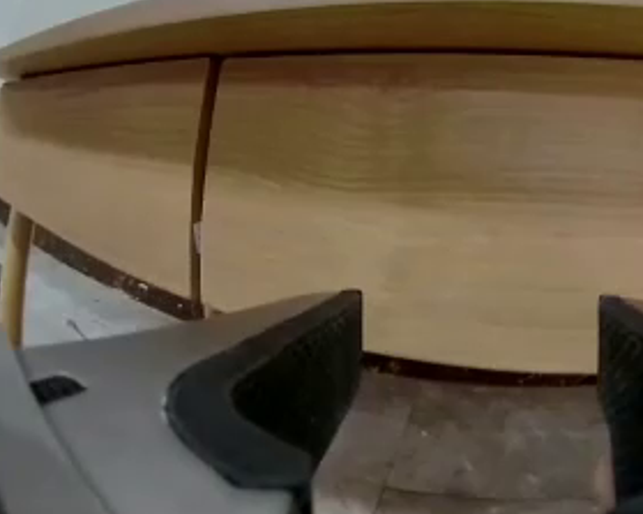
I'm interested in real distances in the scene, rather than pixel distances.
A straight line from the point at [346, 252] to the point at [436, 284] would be 3.4 cm long.
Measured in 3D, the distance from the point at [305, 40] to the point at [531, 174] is 9.7 cm.
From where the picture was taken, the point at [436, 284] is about 11.9 cm away.
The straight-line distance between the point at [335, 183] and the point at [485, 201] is 5.5 cm.
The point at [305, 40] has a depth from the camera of 11.9 cm.
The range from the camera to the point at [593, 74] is 7.5 cm.
